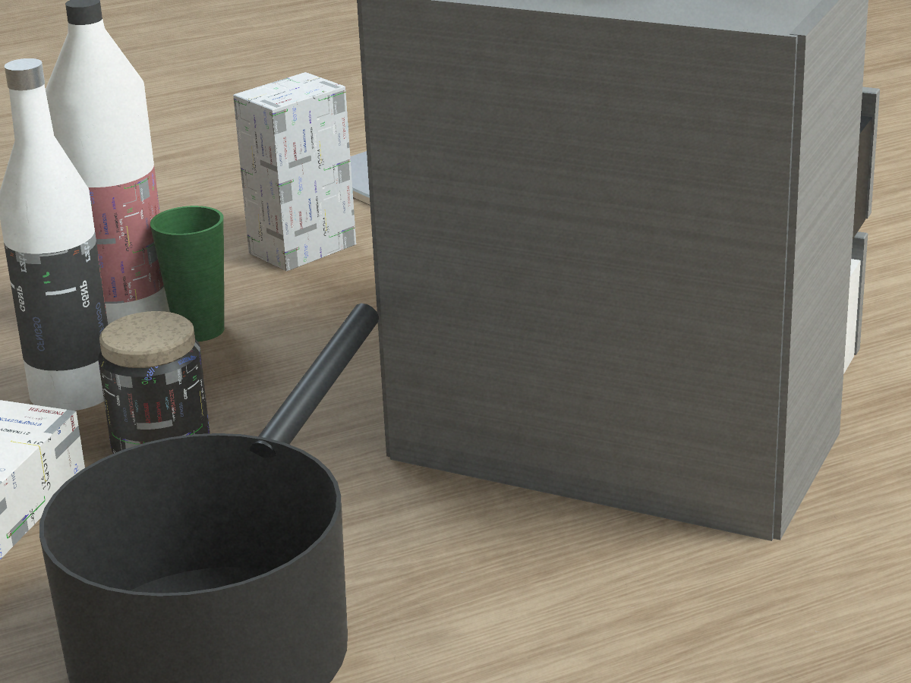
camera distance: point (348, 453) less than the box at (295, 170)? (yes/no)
Yes.

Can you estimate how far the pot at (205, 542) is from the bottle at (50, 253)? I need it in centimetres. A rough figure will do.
About 32 centimetres, straight-line.

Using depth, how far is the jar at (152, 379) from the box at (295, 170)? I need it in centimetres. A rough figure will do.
Close to 40 centimetres.

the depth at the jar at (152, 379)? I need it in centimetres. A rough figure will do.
It's roughly 145 centimetres from the lens.

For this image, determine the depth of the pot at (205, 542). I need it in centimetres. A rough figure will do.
The camera is 134 centimetres from the pot at (205, 542).

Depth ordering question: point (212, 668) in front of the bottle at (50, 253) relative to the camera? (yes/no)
Yes.

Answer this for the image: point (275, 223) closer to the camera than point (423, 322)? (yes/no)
No.

